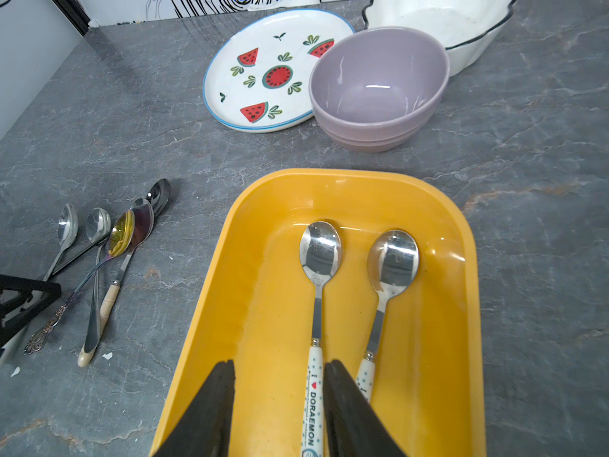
<question>The surface at [35, 264] is how far from the camera?
(A) 0.295 metres
(B) 0.422 metres
(C) 0.603 metres</question>
<answer>A</answer>
<question>The mustard-yellow storage box at [267, 276] is how far from the camera?
(A) 0.441 metres
(B) 0.236 metres
(C) 0.825 metres</question>
<answer>B</answer>
<question>The surface at [491, 230] is how far from the camera?
(A) 0.227 metres
(B) 0.088 metres
(C) 0.141 metres
(D) 0.364 metres</question>
<answer>A</answer>
<question>The surface at [276, 291] is how far from the camera?
(A) 0.965 metres
(B) 0.112 metres
(C) 0.470 metres
(D) 0.229 metres</question>
<answer>D</answer>
<question>The surface at [366, 433] is how far from the camera?
(A) 0.035 metres
(B) 0.115 metres
(C) 0.063 metres</question>
<answer>C</answer>
<question>The surface at [431, 146] is how far from the camera?
(A) 0.189 metres
(B) 0.134 metres
(C) 0.095 metres
(D) 0.267 metres</question>
<answer>D</answer>
<question>What's the depth to the surface at [394, 232]?
(A) 0.216 metres
(B) 0.109 metres
(C) 0.055 metres</question>
<answer>A</answer>
<question>How far away does the surface at [369, 66] sit from the point where this was shot?
(A) 0.505 metres
(B) 0.264 metres
(C) 0.967 metres
(D) 1.851 metres</question>
<answer>B</answer>
